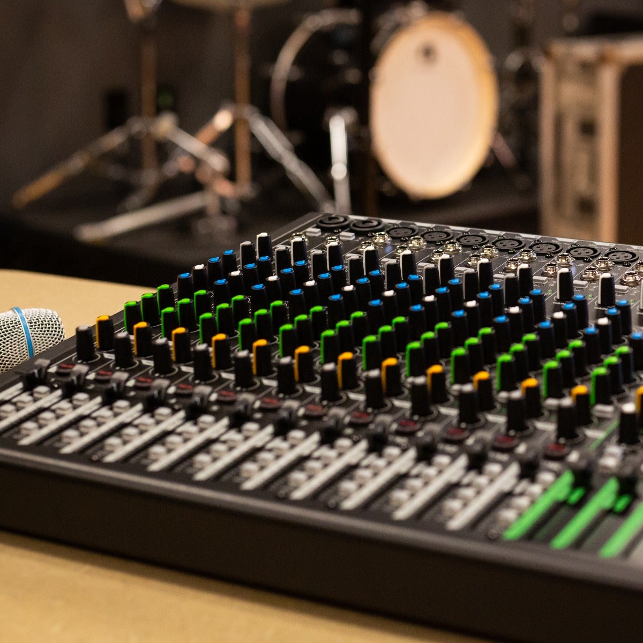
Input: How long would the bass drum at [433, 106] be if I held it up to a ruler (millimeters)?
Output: About 461 mm
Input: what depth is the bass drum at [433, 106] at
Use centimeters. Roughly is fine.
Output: About 433 cm
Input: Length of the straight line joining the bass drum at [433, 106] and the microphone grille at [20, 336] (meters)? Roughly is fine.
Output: About 3.04 m
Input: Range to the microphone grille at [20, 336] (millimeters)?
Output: About 1371 mm
